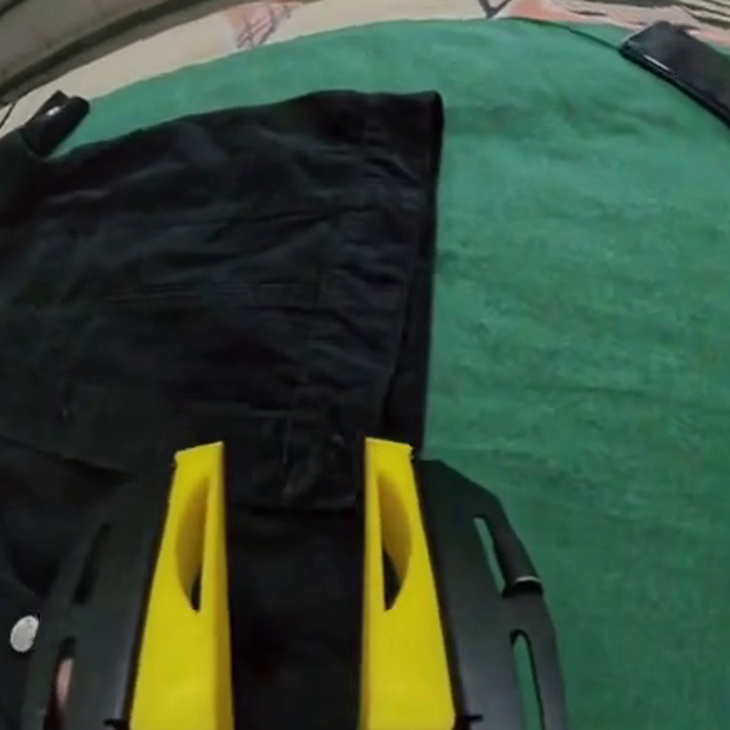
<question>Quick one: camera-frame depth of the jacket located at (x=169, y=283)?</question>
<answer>Roughly 29.2 centimeters</answer>
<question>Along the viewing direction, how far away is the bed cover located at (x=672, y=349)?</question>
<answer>Roughly 22.1 centimeters</answer>
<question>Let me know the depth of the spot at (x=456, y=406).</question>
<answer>Roughly 22.6 centimeters</answer>
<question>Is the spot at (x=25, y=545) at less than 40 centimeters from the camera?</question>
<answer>Yes</answer>
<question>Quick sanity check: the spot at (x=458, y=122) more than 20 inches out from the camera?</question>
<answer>No</answer>
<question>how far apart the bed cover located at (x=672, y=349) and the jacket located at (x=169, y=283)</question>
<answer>Roughly 29.9 centimeters</answer>
